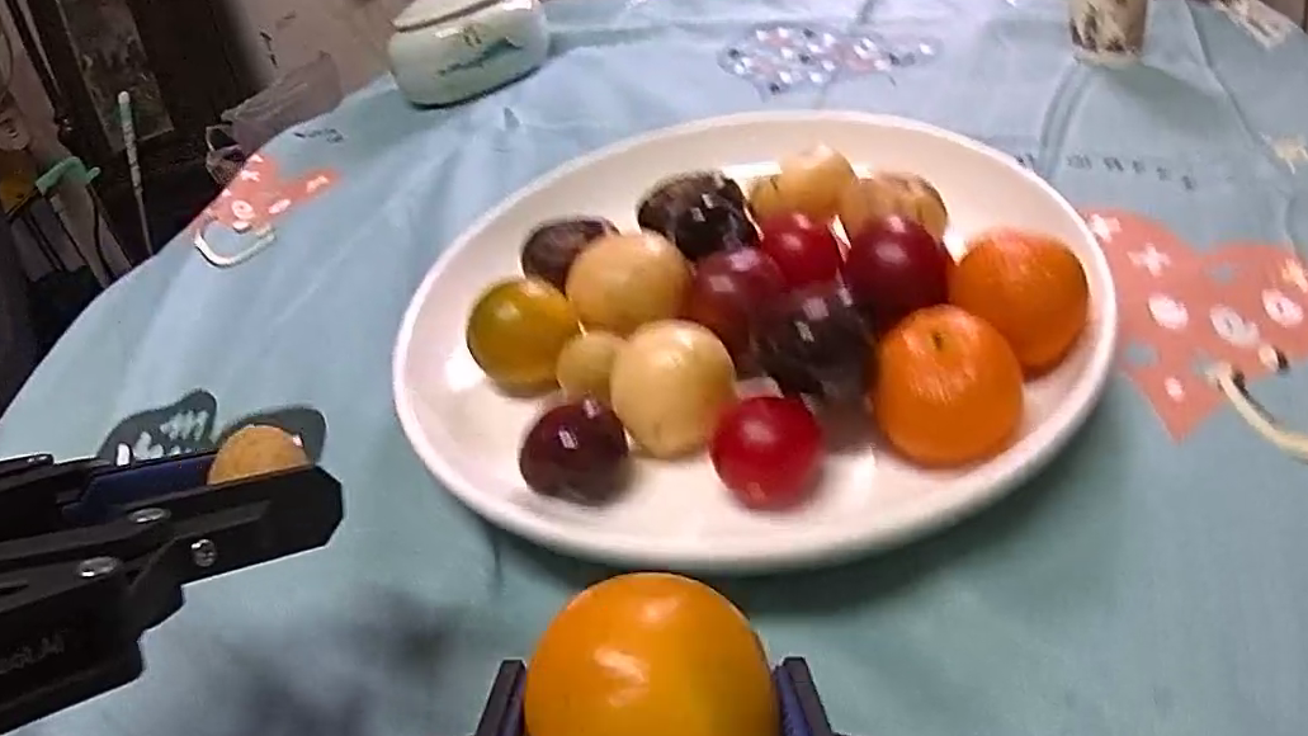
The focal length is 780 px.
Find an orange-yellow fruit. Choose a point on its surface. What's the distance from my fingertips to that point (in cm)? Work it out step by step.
Where the fingertips would meet: at (665, 700), depth ~ 12.9 cm
Orange-yellow fruit: at (655, 716), depth ~ 9.9 cm
Forward = object depth - fingertip depth = 9.9 - 12.9 = -3.0 cm
Right of the fingertips ~ -0.2 cm
Down from the fingertips ~ -0.6 cm
Straight-line distance = sqrt(forward**2 + right**2 + down**2) = sqrt((-3.0)**2 + (-0.2)**2 + (-0.6)**2) = 3.1 cm
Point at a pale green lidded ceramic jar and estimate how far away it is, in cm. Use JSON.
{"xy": [468, 39], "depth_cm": 51.9}
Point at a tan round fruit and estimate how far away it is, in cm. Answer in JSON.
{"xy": [255, 452], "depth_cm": 16.2}
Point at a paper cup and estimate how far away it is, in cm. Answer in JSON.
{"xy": [1105, 1], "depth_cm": 38.4}
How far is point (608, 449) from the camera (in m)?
0.225
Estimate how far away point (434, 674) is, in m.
0.212
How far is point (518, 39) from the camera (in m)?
0.540
